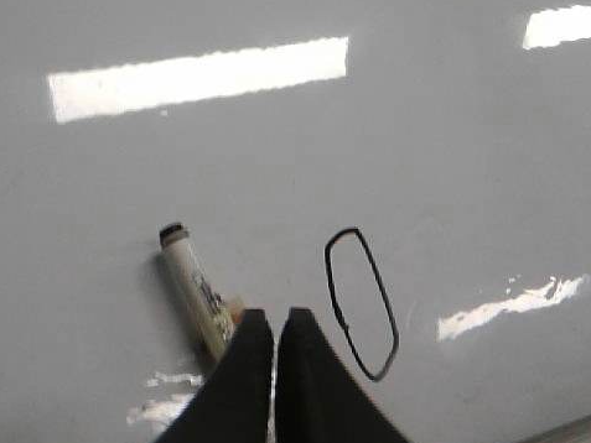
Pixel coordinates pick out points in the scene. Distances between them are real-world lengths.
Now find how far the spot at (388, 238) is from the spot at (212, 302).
12.1 cm
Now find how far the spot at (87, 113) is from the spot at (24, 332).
11.7 cm
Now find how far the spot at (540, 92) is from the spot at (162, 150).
27.8 cm
